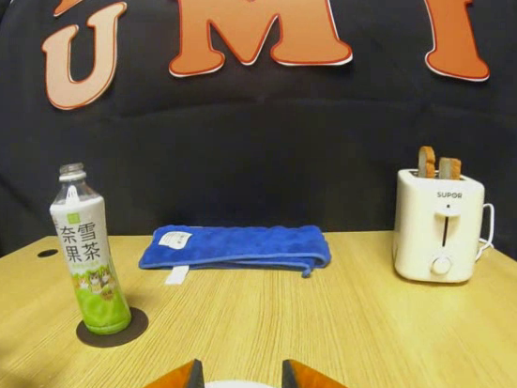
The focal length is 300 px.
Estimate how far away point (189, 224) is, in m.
0.674
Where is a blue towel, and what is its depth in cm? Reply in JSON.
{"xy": [200, 247], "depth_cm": 53.0}
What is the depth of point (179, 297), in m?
0.394
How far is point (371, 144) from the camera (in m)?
0.528
